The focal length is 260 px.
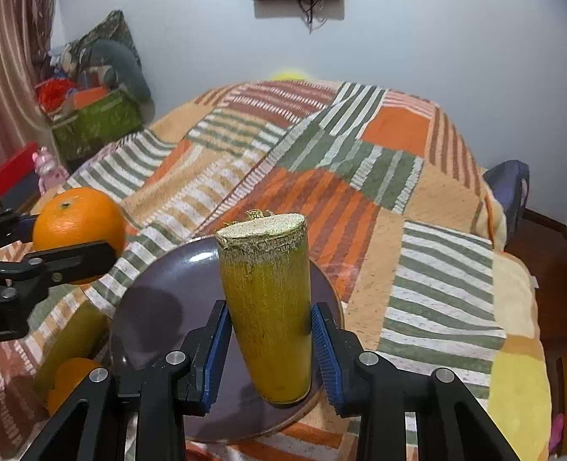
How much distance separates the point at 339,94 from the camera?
514mm

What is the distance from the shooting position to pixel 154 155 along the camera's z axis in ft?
1.34

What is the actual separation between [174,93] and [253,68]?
1.704 ft

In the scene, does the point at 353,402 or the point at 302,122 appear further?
the point at 302,122

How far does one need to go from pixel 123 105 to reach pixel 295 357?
1.68 metres

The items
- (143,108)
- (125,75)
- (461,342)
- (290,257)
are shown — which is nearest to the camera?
(290,257)

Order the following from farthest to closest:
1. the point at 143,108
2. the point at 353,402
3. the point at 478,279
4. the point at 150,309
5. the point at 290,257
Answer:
the point at 143,108
the point at 478,279
the point at 150,309
the point at 290,257
the point at 353,402

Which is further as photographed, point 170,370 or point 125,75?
point 125,75

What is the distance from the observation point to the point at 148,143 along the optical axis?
1.353ft

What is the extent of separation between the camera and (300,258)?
0.313 feet

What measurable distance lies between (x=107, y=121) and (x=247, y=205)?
140.6 centimetres

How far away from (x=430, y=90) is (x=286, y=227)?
1.31 m

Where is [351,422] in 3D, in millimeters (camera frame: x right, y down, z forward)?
(51, 135, 144)

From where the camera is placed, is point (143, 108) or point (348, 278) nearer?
point (348, 278)

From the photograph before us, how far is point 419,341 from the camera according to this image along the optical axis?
17.4 centimetres

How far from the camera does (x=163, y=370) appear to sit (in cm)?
6.5

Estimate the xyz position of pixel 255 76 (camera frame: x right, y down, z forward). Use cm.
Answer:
(-12.9, -78.7, 115.9)

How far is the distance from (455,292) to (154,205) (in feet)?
1.24

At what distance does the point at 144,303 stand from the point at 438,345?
257 mm

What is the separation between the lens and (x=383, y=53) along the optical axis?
0.93m

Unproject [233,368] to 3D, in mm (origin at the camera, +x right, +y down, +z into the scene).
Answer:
(-37, 102, 172)

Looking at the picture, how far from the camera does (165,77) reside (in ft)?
4.04

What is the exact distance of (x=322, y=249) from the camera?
0.26 metres
